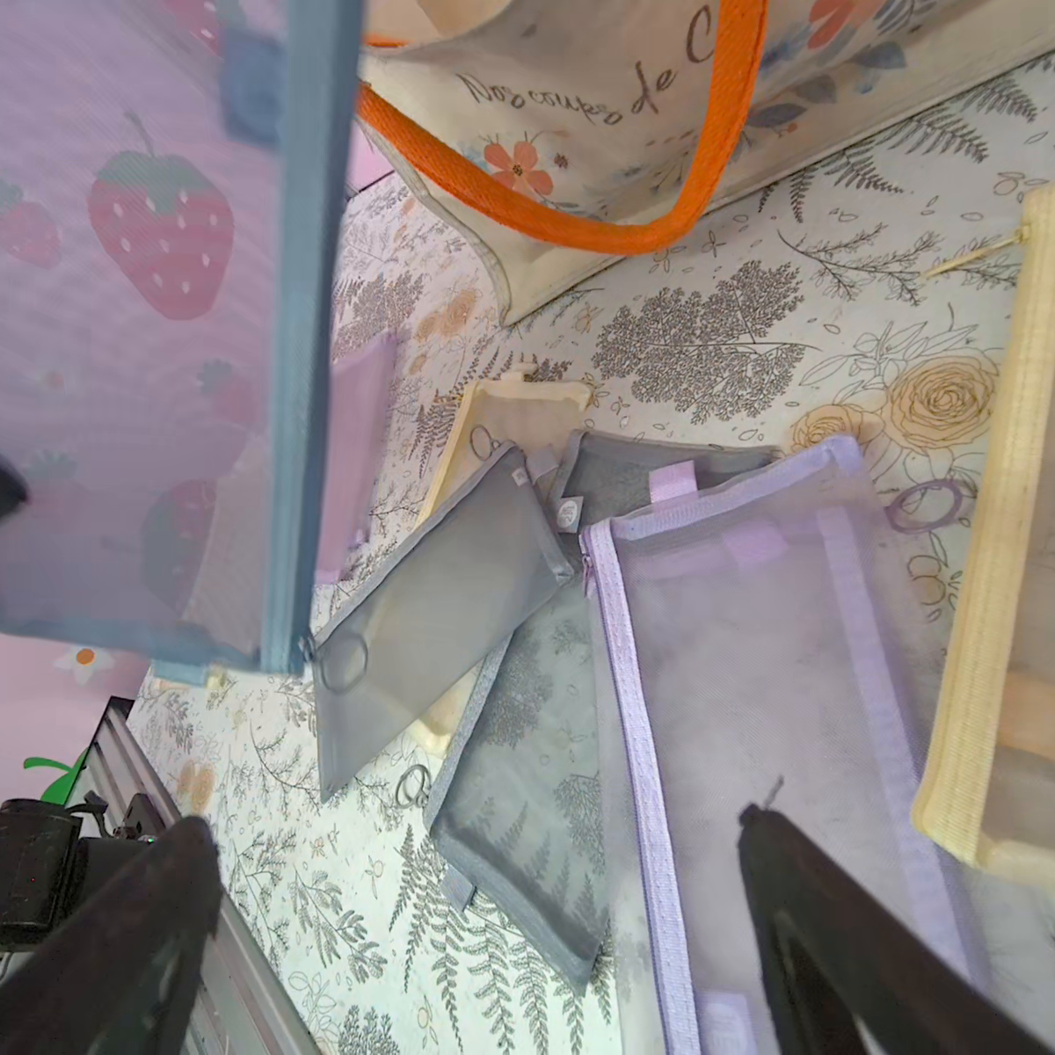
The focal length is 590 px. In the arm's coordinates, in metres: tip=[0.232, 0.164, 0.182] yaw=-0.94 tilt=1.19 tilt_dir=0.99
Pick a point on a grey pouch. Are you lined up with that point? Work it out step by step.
Grey pouch: pixel (476, 569)
Spot straight below the gripper: (813, 905)
Gap right in the image ~ -0.152 m
Gap up in the image ~ 0.177 m
Image right, in the arm's axes = (cos(yaw), sin(yaw)) = (cos(-0.94), sin(-0.94)) = (0.590, -0.808)
Image up, in the arm's axes = (-sin(yaw), cos(yaw)) = (0.808, 0.590)
Move = gap right * image right + gap up * image up = -0.152 * (0.590, -0.808) + 0.177 * (0.808, 0.590) = (0.053, 0.227) m
Target = tip + move = (0.232, 0.164) + (0.053, 0.227) = (0.285, 0.391) m
Distance to move = sqrt(0.053**2 + 0.227**2) = 0.233 m
Lined up (within 0.02 m)? 0.233 >= 0.02, so no
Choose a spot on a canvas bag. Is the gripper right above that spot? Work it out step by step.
Canvas bag: pixel (547, 122)
Spot straight below the gripper: (813, 905)
Gap right in the image ~ 0.005 m, ignoring height (the point only appears left of the landing spot because of the viewpoint)
Gap up in the image ~ 0.286 m
Image right, in the arm's axes = (cos(yaw), sin(yaw)) = (cos(-0.94), sin(-0.94)) = (0.590, -0.808)
Image up, in the arm's axes = (-sin(yaw), cos(yaw)) = (0.808, 0.590)
Move = gap right * image right + gap up * image up = 0.005 * (0.590, -0.808) + 0.286 * (0.808, 0.590) = (0.234, 0.165) m
Target = tip + move = (0.232, 0.164) + (0.234, 0.165) = (0.466, 0.329) m
Distance to move = sqrt(0.234**2 + 0.165**2) = 0.286 m
Lined up (within 0.02 m)? 0.286 >= 0.02, so no
